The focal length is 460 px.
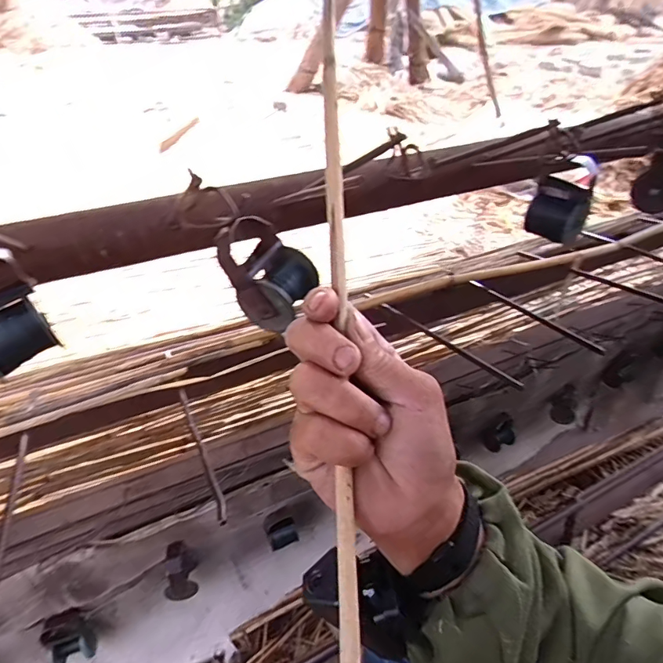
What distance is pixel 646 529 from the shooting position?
1318 millimetres

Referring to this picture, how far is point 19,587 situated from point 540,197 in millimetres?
729

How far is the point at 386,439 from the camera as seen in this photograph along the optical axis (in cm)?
21.4

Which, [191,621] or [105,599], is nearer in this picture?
[105,599]

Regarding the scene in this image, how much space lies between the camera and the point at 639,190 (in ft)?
1.70

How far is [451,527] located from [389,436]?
6.6 centimetres

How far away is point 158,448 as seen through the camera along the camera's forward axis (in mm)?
836

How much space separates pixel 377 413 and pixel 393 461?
25 millimetres

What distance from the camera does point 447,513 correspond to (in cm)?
23.0

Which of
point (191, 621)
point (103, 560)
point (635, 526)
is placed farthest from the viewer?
point (635, 526)

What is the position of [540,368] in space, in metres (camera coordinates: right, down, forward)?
(0.374, 0.067, 0.819)

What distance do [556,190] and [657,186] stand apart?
0.16 metres

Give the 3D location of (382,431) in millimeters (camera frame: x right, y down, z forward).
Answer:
(24, 46, 210)

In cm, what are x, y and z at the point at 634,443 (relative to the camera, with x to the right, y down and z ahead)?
(109.8, 40.8, 166.0)

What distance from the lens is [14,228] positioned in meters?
0.48

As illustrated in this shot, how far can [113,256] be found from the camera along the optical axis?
1.710 feet

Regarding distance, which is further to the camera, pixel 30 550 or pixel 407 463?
pixel 30 550

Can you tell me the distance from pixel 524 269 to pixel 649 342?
1.396 feet

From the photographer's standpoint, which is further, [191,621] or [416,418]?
[191,621]

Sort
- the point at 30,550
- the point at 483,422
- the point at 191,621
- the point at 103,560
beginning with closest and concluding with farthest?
the point at 30,550
the point at 103,560
the point at 191,621
the point at 483,422

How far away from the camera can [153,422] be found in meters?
0.82

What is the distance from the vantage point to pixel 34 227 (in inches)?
19.07

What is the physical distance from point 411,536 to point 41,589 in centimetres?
57.1
